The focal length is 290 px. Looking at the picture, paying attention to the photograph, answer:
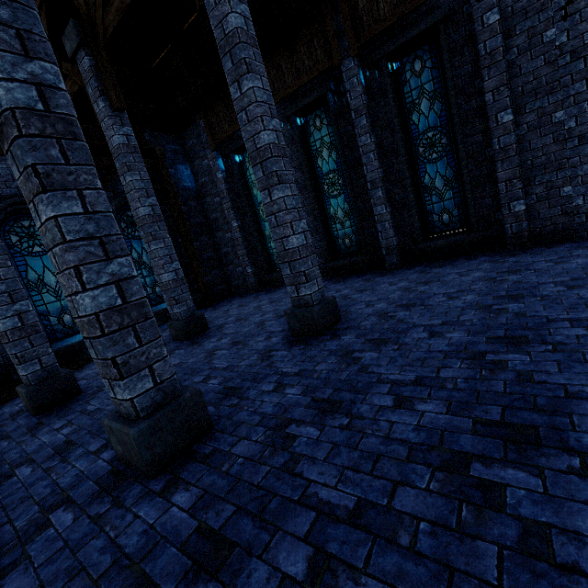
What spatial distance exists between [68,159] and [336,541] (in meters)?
3.35

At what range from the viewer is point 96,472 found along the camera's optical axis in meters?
2.94

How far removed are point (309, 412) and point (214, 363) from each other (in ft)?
8.86

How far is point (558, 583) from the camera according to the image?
1235mm

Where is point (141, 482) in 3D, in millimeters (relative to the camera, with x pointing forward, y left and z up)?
(2605, 1356, -1673)

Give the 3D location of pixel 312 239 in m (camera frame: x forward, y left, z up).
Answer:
(10.38, -0.66, 1.93)

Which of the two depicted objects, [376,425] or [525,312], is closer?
[376,425]

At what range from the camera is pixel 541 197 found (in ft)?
21.3

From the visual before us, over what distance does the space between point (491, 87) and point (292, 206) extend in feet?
18.0

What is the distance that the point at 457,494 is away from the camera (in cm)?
172

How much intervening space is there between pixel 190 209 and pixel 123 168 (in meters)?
5.50

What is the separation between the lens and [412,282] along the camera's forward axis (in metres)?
6.73

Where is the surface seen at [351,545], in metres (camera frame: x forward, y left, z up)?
(1.61, -0.31, -1.38)

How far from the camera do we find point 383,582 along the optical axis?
1410 millimetres

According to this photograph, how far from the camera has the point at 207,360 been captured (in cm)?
540

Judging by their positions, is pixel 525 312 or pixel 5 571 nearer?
pixel 5 571

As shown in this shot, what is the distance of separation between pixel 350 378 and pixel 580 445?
1893 mm

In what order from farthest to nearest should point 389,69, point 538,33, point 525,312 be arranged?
point 389,69 > point 538,33 > point 525,312

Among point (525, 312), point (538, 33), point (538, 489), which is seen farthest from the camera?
point (538, 33)

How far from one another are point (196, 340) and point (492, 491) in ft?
21.3

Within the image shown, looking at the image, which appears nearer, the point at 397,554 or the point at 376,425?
the point at 397,554

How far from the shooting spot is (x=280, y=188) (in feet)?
15.3

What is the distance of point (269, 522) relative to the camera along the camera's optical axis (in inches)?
74.1
